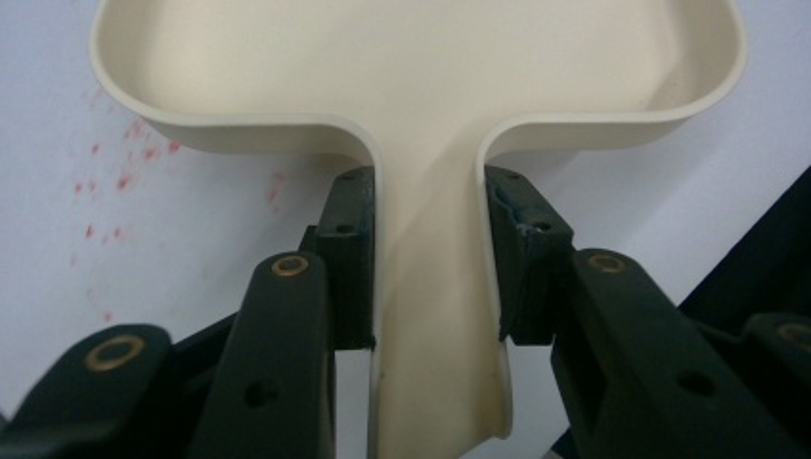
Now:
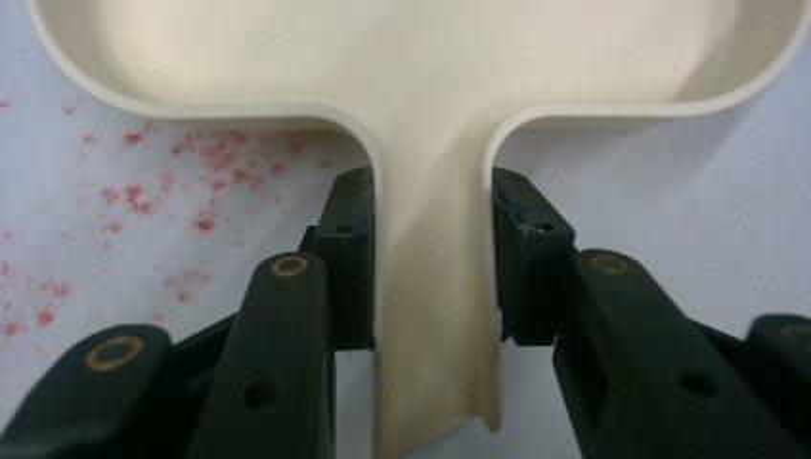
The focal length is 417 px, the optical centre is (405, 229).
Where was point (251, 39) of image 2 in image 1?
out of view
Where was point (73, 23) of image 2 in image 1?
out of view
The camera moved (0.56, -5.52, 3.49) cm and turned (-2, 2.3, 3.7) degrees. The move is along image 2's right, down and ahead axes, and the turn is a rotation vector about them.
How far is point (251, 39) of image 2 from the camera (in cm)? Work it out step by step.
Match in image 1: out of view, so can't triangulate
Depth by eye ≈ 10.0 cm
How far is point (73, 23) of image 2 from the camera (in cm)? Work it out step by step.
Match in image 1: out of view, so can't triangulate
Depth by eye ≈ 9.3 cm
